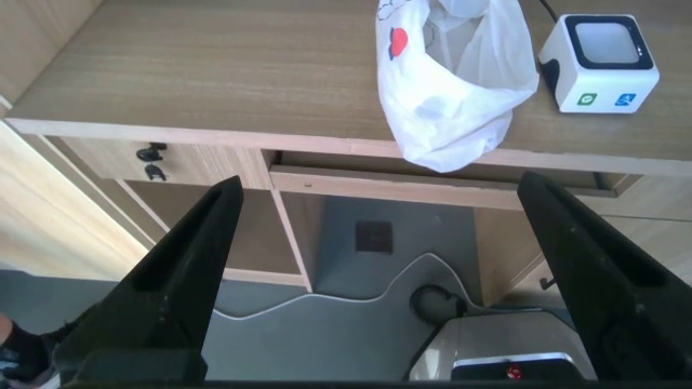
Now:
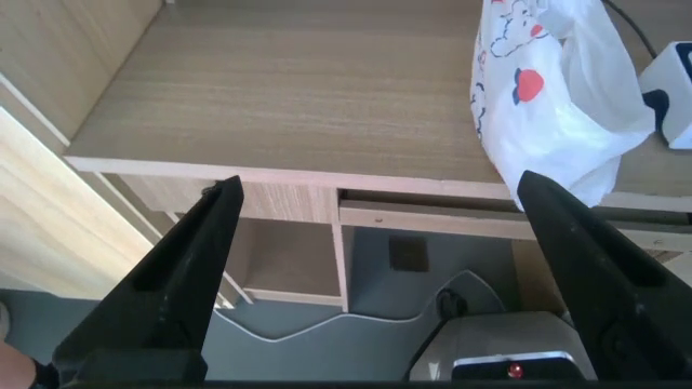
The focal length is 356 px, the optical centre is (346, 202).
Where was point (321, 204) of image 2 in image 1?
[252, 168]
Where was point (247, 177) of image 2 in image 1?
[176, 138]
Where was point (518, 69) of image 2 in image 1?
[392, 28]
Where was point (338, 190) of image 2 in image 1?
[263, 152]
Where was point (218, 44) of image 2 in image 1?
[163, 23]
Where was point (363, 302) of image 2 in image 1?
[327, 281]
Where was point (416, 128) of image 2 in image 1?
[332, 94]
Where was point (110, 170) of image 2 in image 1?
[52, 132]
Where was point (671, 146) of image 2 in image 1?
[561, 109]
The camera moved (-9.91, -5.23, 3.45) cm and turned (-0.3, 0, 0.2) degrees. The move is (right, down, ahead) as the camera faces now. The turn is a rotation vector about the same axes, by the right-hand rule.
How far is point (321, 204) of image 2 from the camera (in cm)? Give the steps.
Match in image 1: (252, 168)
Lens distortion: small
Without the rotation = (252, 168) rotated by (0.3, 0, -0.2) degrees = (252, 166)
Disparity in x = 252 - 321 = -69 px
Pixels from centre = 252 - 346 = -94 px
Depth = (focal length × move right - pixels from centre × move ahead) / disparity = (356 × (-9.91) - (-94) × 3.45) / (-69) = (-3527.96 - (-324.3)) / (-69) = -3203.66 / (-69) = 46.4 cm
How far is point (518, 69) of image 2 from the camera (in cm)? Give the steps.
Match in image 1: (392, 28)
Lens distortion: small
Without the rotation = (392, 28) rotated by (0.3, 0, -0.2) degrees = (392, 26)
Disparity in x = 392 - 518 = -126 px
Pixels from centre = 392 - 346 = 46 px
Depth = (focal length × move right - pixels from centre × move ahead) / disparity = (356 × (-9.91) - 46 × 3.45) / (-126) = (-3527.96 - 158.7) / (-126) = -3686.66 / (-126) = 29.3 cm
